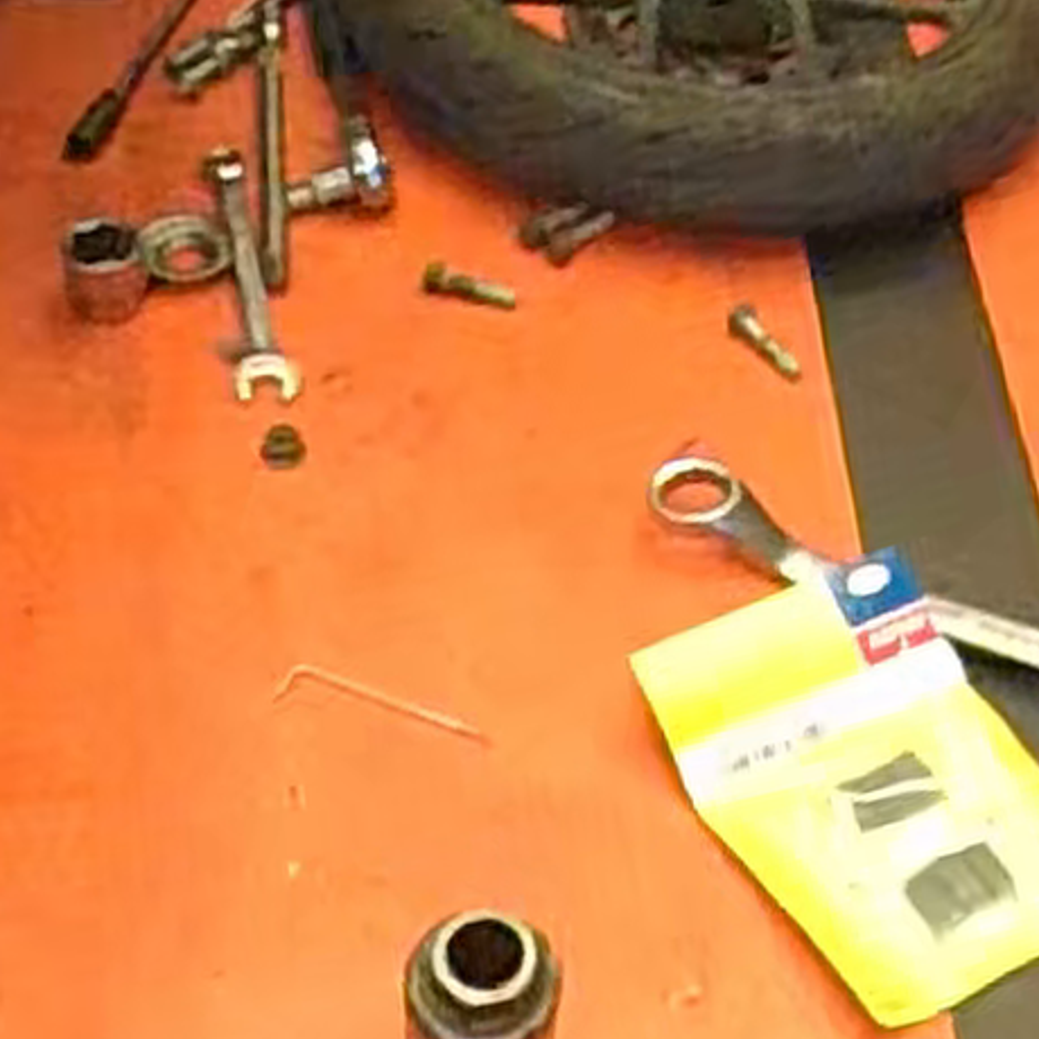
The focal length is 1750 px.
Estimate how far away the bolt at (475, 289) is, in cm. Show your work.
Endpoints: (421, 277), (517, 299)
Real span: about 5.5 cm
Apparent span = sqrt((517 - 421)^2 + (299 - 277)^2) = 98 px
Depth = focal length * real span / apparent span = 1750 * 5.5 / 98 = 98.2 cm
